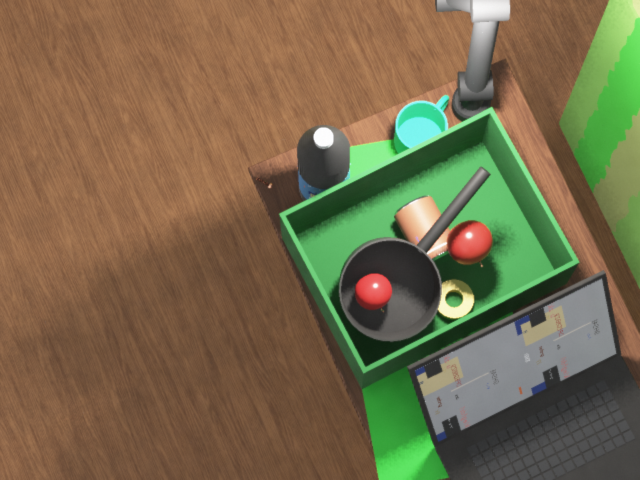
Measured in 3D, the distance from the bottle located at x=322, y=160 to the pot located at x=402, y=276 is 0.3 metres.
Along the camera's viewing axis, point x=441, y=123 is 3.2 metres out.
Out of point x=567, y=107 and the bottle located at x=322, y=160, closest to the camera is the bottle located at x=322, y=160.
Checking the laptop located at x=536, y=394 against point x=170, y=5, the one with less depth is the laptop located at x=536, y=394.
